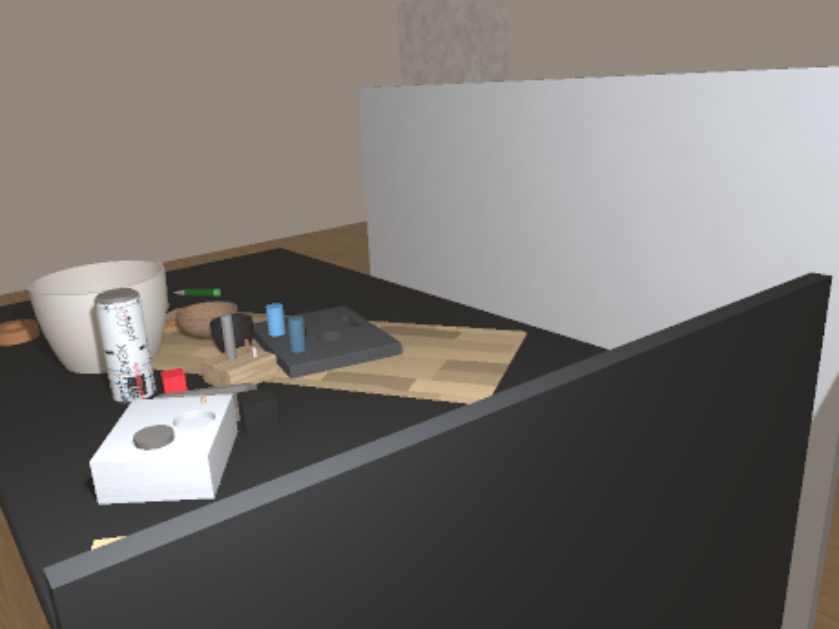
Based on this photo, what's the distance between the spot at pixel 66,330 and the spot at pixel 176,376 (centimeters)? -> ~17.8cm
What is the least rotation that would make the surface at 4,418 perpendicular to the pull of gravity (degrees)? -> ~0 degrees
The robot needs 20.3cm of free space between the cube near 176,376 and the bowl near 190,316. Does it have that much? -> no
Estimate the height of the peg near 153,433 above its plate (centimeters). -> ~0.7cm
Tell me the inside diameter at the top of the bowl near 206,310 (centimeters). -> ~8.4cm
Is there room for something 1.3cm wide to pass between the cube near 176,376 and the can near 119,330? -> no
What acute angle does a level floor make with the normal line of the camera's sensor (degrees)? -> ~18 degrees
